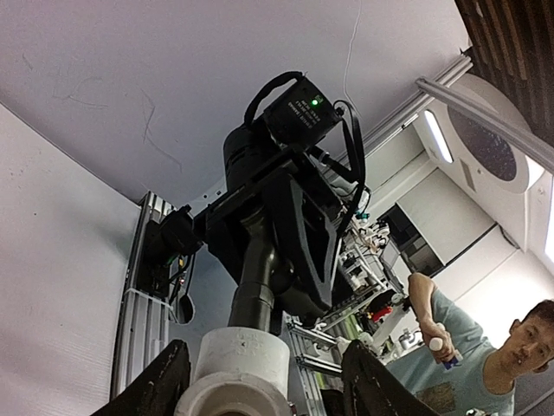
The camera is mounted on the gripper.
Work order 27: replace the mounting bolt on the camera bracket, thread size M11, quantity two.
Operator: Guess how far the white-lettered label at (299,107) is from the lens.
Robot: About 25.3 centimeters
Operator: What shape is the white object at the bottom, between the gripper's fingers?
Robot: Cylindrical, with a round opening
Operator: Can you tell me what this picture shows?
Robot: A tilted view from a gripper in a workshop or lab shows a white cylindrical object between dark fingers, a black mechanical device behind it, and a person in a light green shirt at the lower right.
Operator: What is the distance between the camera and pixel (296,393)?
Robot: About 64.2 centimeters
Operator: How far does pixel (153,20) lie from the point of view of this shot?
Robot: About 48.2 centimeters
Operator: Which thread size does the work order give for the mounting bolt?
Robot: The work order gives the thread size as M11.
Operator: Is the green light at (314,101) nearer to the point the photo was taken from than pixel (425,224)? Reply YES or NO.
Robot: YES
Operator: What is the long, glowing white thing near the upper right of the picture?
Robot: It is a ceiling light.
